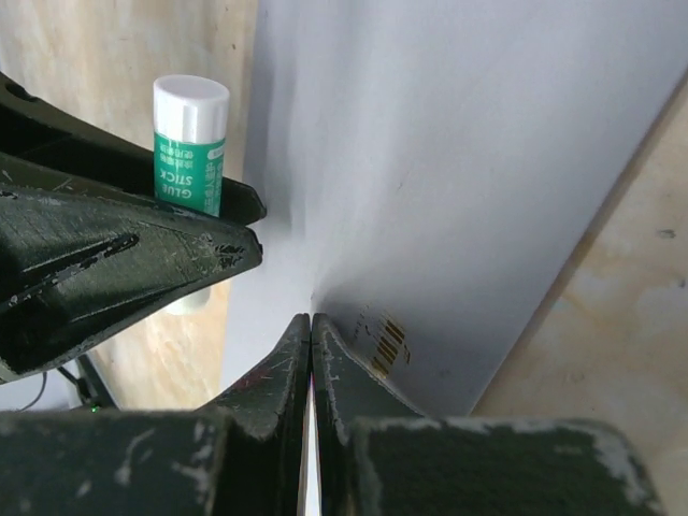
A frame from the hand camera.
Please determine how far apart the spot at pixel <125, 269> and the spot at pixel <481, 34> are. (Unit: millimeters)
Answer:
109 millimeters
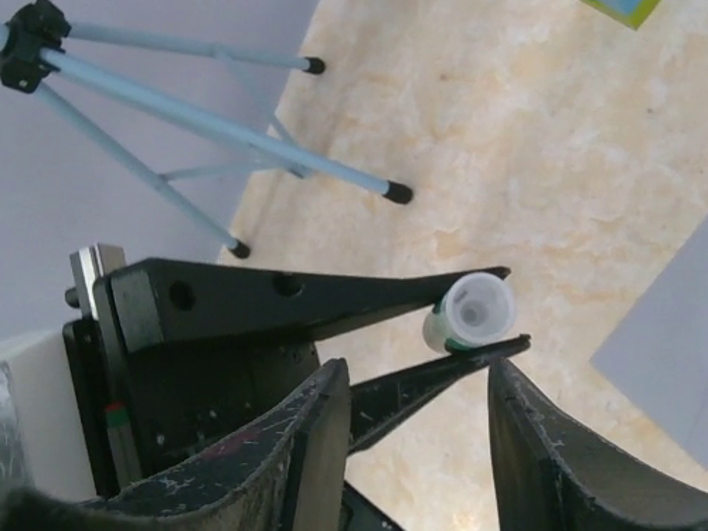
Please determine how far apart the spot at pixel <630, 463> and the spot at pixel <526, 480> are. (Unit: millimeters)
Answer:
15 millimeters
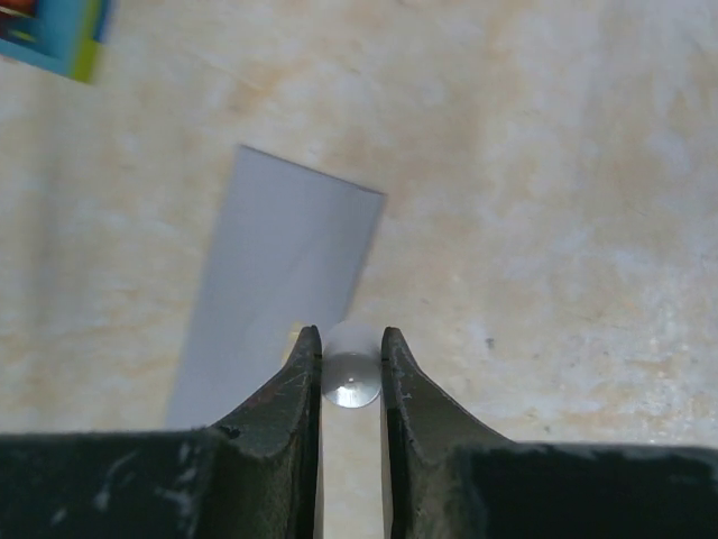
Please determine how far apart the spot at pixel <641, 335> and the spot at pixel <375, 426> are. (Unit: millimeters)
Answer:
161 millimeters
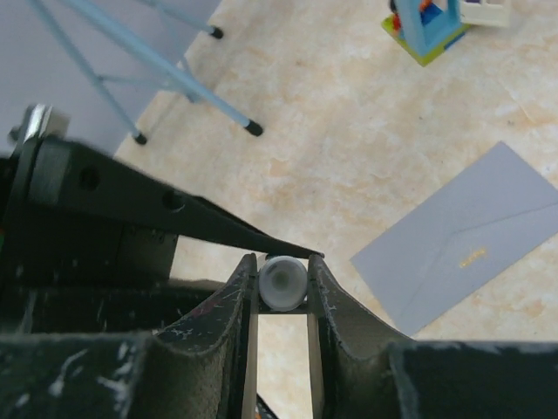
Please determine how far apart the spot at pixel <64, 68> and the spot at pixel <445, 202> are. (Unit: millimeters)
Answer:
637 millimeters
